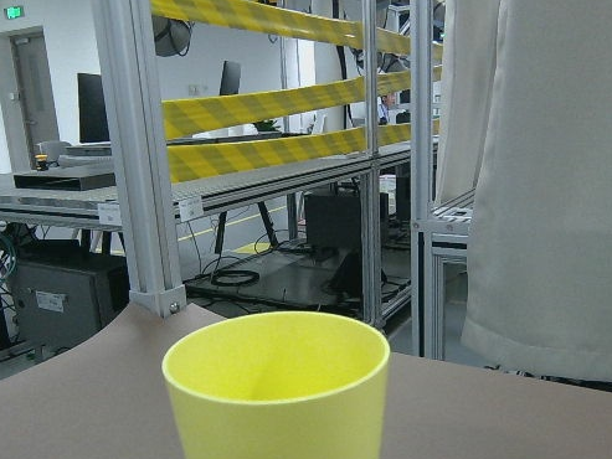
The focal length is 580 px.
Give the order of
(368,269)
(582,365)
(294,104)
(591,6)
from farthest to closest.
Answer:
1. (368,269)
2. (294,104)
3. (582,365)
4. (591,6)

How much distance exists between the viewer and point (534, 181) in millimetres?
878

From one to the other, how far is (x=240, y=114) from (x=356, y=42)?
2.579 ft

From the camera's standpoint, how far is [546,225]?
882mm

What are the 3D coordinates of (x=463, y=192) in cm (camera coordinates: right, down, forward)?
(33.2, -7.7, 120.8)

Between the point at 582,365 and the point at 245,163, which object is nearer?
the point at 582,365

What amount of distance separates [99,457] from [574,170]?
78.1 centimetres

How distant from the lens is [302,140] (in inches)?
75.52

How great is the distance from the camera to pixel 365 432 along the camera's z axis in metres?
0.183

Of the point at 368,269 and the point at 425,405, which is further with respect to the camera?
the point at 368,269

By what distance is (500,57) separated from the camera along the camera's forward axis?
34.93 inches

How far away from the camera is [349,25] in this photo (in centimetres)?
215.1

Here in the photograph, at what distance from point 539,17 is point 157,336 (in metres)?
0.718

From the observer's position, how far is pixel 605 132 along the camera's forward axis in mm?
831

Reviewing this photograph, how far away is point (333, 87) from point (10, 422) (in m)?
1.854

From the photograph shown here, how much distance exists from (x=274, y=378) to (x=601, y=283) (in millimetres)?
778

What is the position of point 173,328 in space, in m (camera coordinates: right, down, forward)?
(-0.105, 0.079, 0.459)

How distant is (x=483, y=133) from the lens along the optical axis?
1.222 m

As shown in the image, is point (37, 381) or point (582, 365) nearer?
point (37, 381)

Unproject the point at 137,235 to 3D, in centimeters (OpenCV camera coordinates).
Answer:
(-13.5, 0.5, 46.9)

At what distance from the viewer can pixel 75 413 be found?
0.354m

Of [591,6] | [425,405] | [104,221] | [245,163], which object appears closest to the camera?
[425,405]

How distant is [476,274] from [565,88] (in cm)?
31.6
